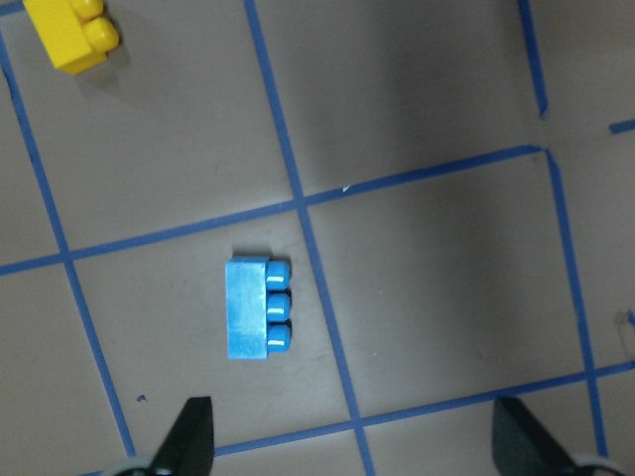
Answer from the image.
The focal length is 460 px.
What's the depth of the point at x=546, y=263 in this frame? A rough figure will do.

44 centimetres.

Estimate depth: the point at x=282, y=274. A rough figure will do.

43 centimetres.

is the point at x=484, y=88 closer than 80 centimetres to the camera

Yep.

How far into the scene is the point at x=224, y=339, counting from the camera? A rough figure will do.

47 centimetres.

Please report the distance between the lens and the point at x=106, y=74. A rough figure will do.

43 centimetres.

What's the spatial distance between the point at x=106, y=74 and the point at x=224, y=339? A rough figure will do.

28 centimetres.

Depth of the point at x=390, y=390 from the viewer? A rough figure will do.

47 centimetres.

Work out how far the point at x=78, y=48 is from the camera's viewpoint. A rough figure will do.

40 centimetres.

